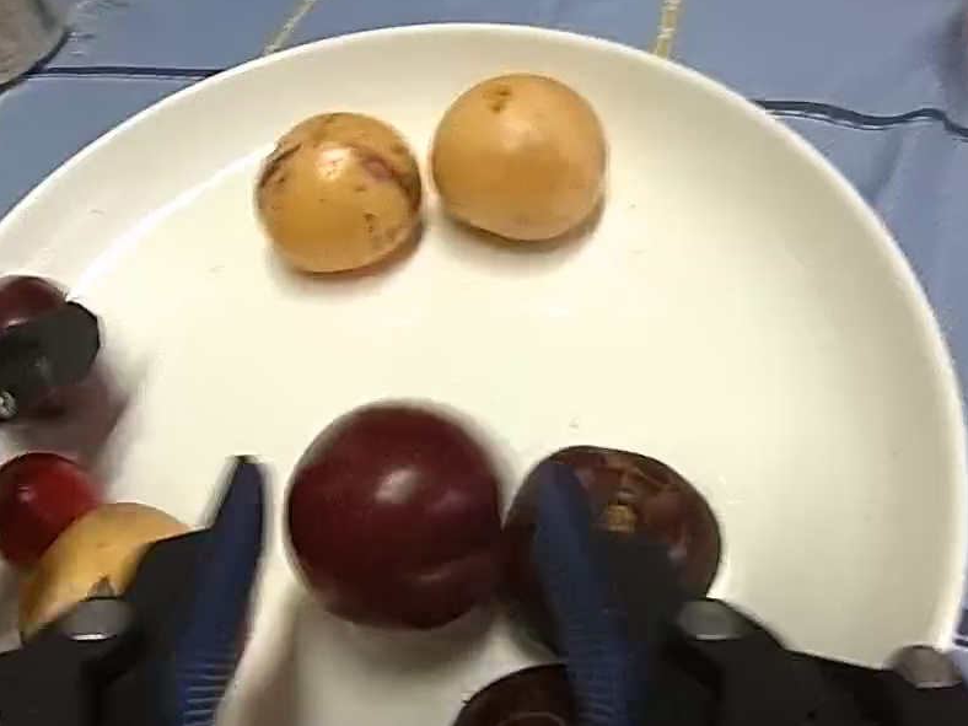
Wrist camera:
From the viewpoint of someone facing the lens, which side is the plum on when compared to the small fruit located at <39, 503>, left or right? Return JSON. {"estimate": "left"}
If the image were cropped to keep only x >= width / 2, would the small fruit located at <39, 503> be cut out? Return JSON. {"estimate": "yes"}
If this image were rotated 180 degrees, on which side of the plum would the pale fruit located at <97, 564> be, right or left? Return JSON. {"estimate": "right"}
